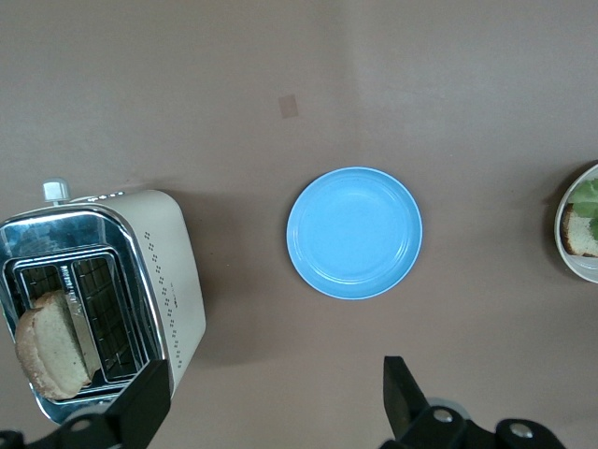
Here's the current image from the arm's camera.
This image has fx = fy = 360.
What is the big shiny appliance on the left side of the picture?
It is a toaster with a slice of bread sticking out of it.
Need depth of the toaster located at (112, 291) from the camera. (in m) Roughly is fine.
Approximately 0.40 meters.
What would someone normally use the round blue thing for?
Serving or holding food
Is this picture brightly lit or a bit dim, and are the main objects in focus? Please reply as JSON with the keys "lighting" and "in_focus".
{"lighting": "a bit dim", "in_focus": true}
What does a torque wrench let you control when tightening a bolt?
How much turning force is applied
